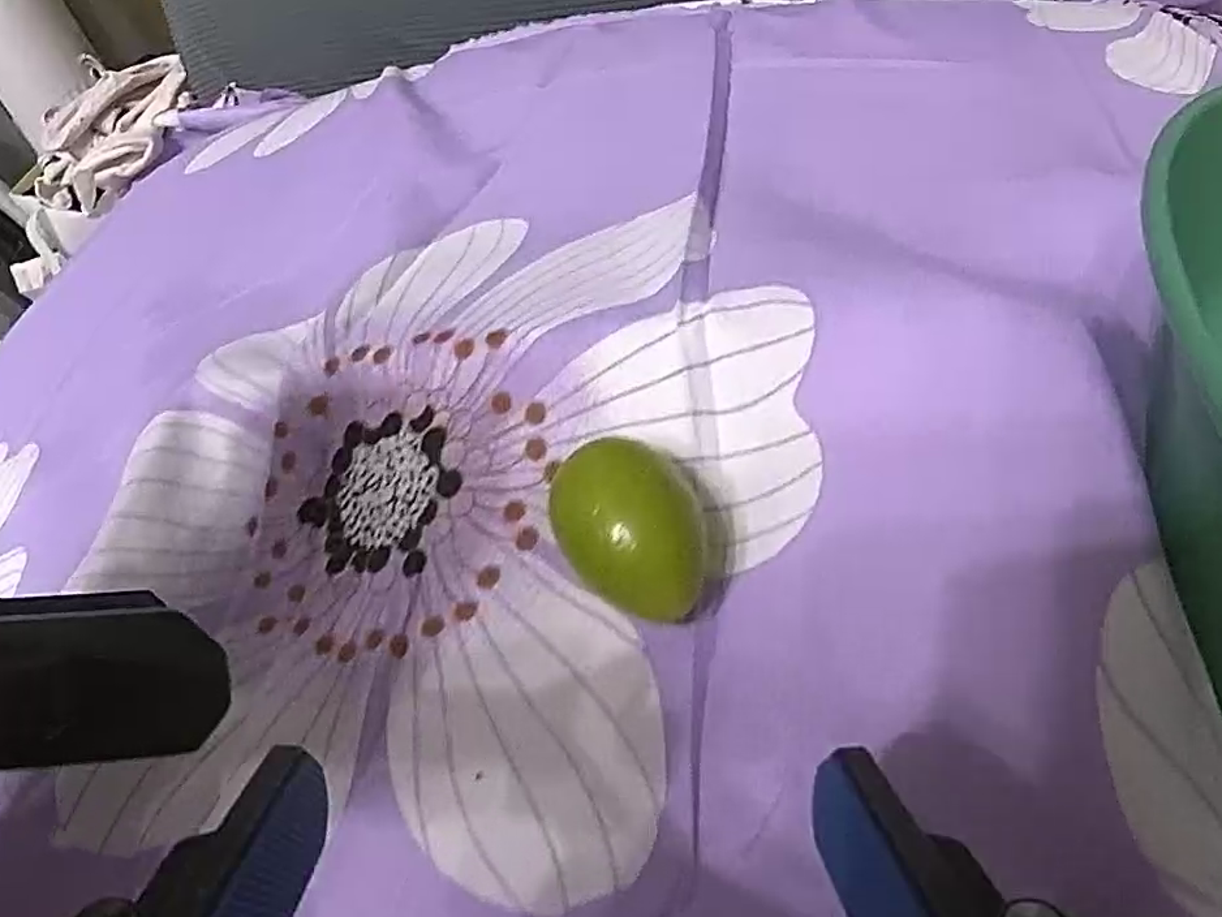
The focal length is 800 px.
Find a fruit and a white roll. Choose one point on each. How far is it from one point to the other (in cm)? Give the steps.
Fruit: pixel (628, 515), depth: about 17.1 cm
White roll: pixel (28, 44), depth: about 74.3 cm
Offset across the image: about 104.2 cm
Depth offset = 74.3 - 17.1 = 57.2 cm
Straight-line distance = sqrt(offset across the image^2 + depth offset^2) = sqrt(104.2^2 + 57.2^2) = 118.9 cm
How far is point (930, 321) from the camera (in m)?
0.169
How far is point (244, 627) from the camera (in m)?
0.222
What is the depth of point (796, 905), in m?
0.135
